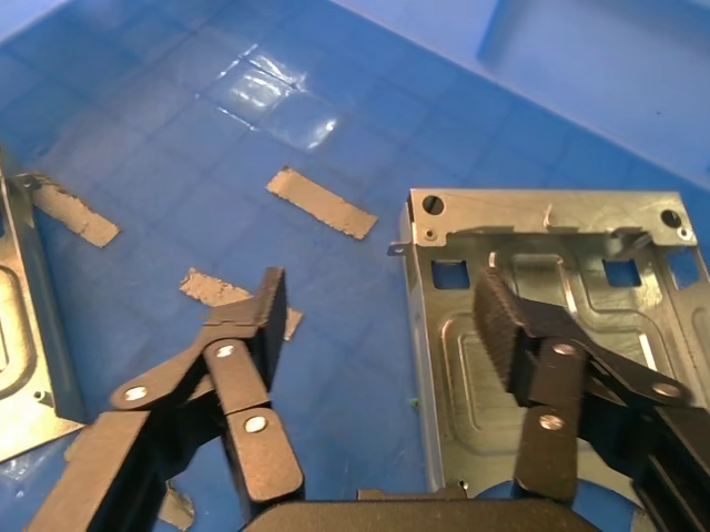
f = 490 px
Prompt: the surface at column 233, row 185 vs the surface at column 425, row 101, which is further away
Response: surface at column 425, row 101

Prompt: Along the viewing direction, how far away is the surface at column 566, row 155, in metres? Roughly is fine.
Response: 0.29

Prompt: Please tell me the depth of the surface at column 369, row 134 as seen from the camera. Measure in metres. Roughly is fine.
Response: 0.28

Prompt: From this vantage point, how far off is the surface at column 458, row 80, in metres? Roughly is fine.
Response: 0.31

